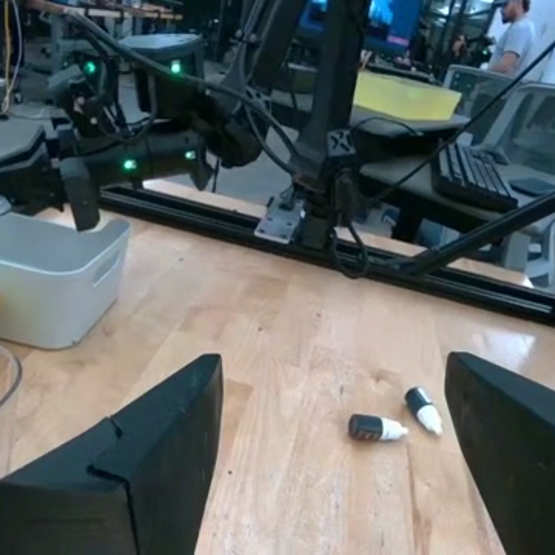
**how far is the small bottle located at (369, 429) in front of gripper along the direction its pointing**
0.25 meters.

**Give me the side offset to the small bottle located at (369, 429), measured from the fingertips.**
Right: 0.06 meters.

